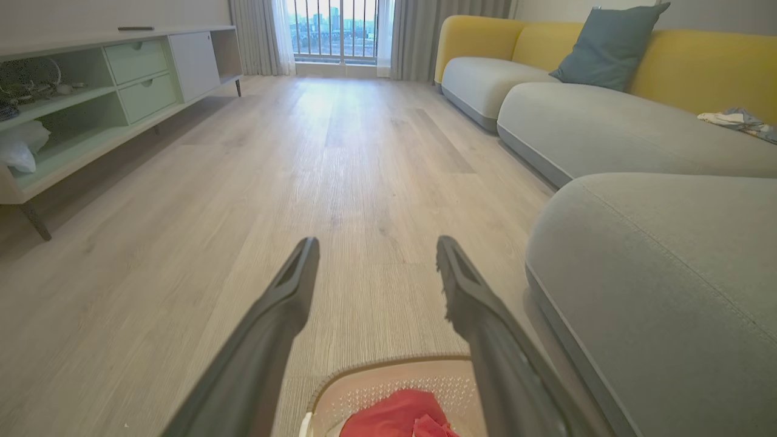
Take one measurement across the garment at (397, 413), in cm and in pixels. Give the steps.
Physical span ≈ 14.1 cm
Edges: (356, 413), (444, 413)
Apparent span = 444 − 356 = 88 px
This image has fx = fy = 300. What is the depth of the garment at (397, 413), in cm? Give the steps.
Distance from the camera = focal length × physical span ÷ apparent span = 300 × 14.1 ÷ 88 = 48.1 cm
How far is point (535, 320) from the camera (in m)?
0.702
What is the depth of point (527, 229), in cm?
102.9
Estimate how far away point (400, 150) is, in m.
1.589
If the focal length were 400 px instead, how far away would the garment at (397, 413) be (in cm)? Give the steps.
Distance from the camera = focal length × physical span ÷ apparent span = 400 × 14.1 ÷ 88 = 64.1 cm
